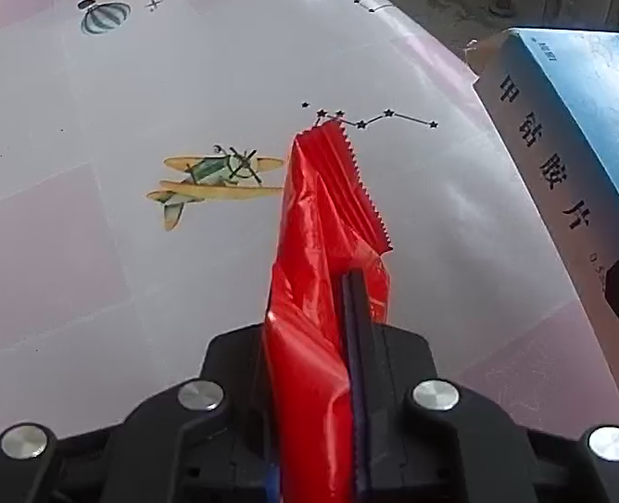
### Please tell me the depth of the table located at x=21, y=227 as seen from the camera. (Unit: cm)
It's 28.6 centimeters away.

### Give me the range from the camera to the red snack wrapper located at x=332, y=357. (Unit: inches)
Estimated at 3.3 inches.

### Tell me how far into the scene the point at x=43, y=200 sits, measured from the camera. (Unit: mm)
Around 294 millimeters.

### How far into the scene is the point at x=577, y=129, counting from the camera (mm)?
Close to 154 millimeters.

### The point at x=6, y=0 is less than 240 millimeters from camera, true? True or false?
false

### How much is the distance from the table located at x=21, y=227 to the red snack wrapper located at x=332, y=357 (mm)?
About 260 millimeters, straight-line.

